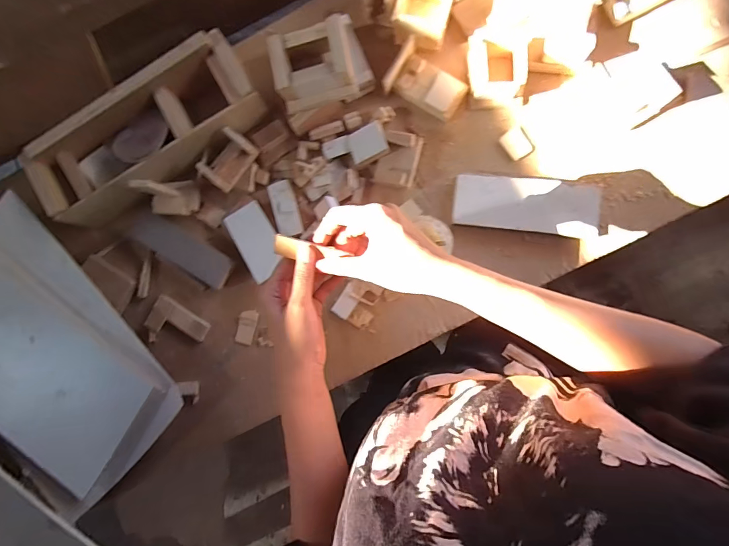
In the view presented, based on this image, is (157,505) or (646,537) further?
(157,505)

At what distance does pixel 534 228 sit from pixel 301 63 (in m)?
0.38

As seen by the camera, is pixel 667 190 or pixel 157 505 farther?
pixel 157 505

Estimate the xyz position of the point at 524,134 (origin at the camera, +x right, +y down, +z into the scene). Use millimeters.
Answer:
(222, -192, 519)

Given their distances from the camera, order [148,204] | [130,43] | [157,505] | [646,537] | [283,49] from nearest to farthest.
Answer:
[646,537]
[283,49]
[148,204]
[130,43]
[157,505]

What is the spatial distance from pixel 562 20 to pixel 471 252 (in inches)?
12.51

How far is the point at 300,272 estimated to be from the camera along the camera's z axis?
0.34 meters

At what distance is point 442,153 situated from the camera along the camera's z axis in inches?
20.93

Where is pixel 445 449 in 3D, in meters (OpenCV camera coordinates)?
(0.055, 0.121, 0.255)

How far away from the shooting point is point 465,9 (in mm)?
524

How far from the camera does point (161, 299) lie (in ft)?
1.81

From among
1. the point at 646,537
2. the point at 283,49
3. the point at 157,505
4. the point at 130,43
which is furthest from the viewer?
the point at 157,505

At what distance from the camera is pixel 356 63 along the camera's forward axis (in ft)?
1.70

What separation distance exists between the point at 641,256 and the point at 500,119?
3.704 feet

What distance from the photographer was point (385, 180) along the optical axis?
1.737ft

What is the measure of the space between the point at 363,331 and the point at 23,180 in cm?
50.3

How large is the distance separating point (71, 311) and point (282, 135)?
0.40 metres

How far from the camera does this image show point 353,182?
0.53m

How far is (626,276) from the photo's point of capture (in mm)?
1187

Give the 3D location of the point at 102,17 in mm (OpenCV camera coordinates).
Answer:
(-404, -394, 576)

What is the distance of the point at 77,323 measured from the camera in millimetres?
546

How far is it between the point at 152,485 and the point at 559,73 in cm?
160.1

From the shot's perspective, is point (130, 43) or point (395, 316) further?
point (130, 43)
